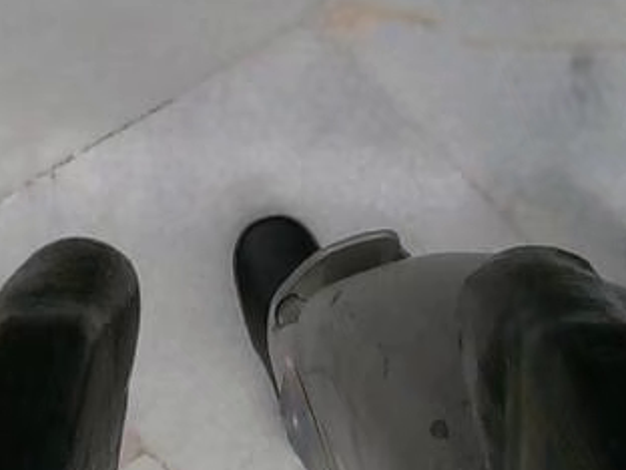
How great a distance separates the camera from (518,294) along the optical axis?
9.3 cm

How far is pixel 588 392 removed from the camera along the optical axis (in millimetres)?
74

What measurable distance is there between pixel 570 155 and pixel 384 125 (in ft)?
0.466

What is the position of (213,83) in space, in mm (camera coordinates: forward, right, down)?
(602, -74, -112)

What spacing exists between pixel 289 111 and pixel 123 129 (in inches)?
4.89

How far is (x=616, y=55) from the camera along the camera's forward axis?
24.73 inches

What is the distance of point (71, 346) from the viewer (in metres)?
0.072

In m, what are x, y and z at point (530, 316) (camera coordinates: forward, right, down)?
(0.087, 0.023, 0.009)

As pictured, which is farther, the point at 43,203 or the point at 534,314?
the point at 43,203

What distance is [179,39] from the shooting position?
0.598 meters

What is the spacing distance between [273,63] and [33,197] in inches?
8.07

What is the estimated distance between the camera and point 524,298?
9.2 centimetres

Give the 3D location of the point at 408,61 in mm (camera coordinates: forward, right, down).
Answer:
(614, 70, -128)

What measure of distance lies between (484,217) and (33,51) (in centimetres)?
35.8

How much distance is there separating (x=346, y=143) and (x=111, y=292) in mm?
531

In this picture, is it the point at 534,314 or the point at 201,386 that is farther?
the point at 201,386

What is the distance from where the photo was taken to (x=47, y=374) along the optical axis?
6.7 centimetres

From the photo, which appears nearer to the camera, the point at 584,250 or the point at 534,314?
the point at 534,314

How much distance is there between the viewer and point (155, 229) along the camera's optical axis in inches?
23.77

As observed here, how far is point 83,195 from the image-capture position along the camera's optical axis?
1.962 feet
